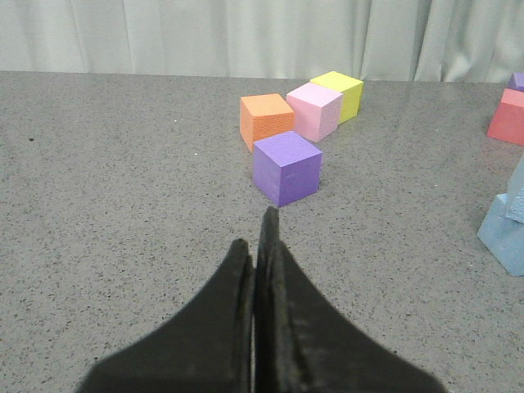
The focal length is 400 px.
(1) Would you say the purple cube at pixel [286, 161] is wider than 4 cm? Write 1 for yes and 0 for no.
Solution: 1
